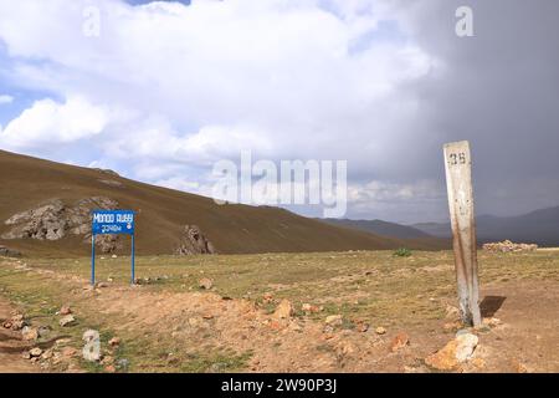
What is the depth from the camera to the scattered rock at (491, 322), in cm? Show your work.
Opposite edges: (482, 321), (501, 322)
Real size parallel to the image plane ≈ 37.2 cm
Apparent size = √((501 - 482)² + (322 - 321)²) = 19 px
Focal length ≈ 500 px
Distance from the camera = focal length · real size / apparent size = 500 · 37.2 / 19 = 978.9 cm
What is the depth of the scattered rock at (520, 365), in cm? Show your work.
Opposite edges: (512, 366), (527, 366)
Real size parallel to the image plane ≈ 22.9 cm
Apparent size = 527 - 512 = 15 px
Distance from the camera = focal length · real size / apparent size = 500 · 22.9 / 15 = 763.3 cm
